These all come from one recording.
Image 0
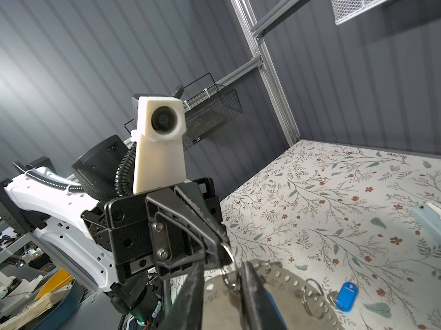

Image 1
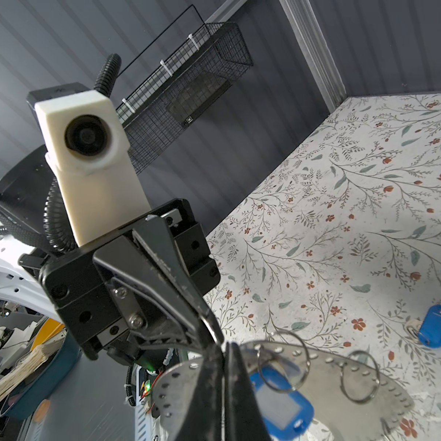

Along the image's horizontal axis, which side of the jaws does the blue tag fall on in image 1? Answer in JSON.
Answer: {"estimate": "right"}
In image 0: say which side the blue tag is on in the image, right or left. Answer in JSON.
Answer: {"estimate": "right"}
